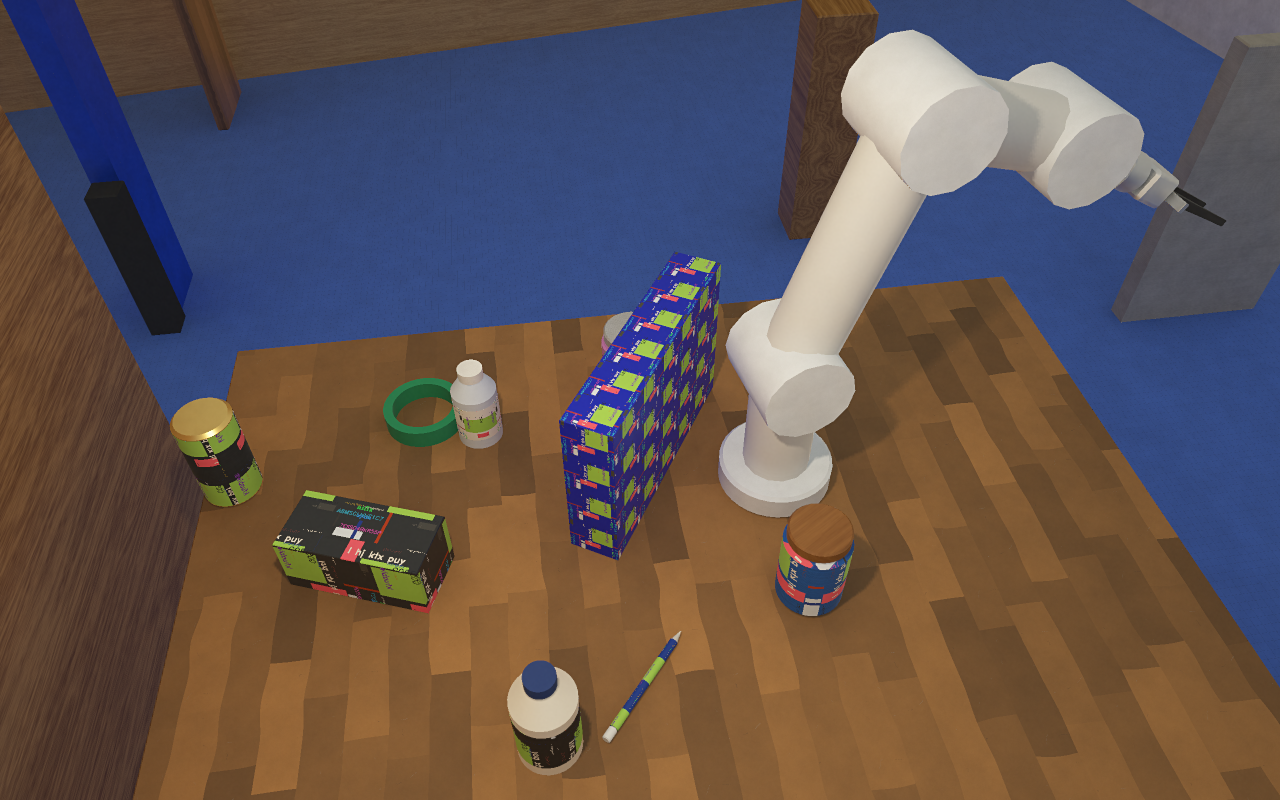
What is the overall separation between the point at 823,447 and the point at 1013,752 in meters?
0.38

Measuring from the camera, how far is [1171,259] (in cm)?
259.2

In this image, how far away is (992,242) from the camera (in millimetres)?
3027

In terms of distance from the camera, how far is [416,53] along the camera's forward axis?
13.126 ft

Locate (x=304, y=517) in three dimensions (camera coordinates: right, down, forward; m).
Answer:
(-0.355, 0.124, 0.994)

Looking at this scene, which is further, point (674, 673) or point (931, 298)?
point (931, 298)

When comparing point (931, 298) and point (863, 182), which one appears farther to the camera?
point (931, 298)

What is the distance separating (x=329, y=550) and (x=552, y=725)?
12.38 inches

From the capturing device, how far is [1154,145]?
11.288ft

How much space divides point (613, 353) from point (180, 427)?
1.575 feet

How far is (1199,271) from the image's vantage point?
2.64 metres

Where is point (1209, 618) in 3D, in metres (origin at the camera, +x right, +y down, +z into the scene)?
(0.597, 0.229, 0.985)

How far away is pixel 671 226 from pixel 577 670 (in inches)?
91.37

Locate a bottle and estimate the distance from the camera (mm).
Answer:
[476,406], 1108 mm

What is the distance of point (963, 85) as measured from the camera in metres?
0.75

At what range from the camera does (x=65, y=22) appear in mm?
2267

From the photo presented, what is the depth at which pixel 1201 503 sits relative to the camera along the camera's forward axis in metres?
2.27

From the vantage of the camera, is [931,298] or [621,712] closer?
[621,712]
